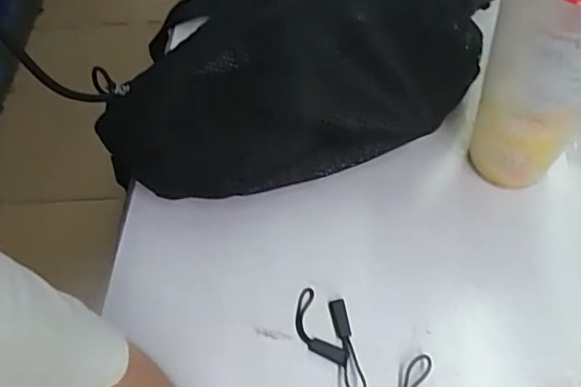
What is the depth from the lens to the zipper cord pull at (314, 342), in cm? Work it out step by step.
Edges: (301, 291), (343, 367)
Actual size parallel to the image plane ≈ 5.2 cm
Size in the image = √((343 − 301)² + (367 − 291)²) = 87 px
Focal length ≈ 540 px
Depth = focal length × actual size ÷ size in the image = 540 × 5.2 ÷ 87 = 32.3 cm
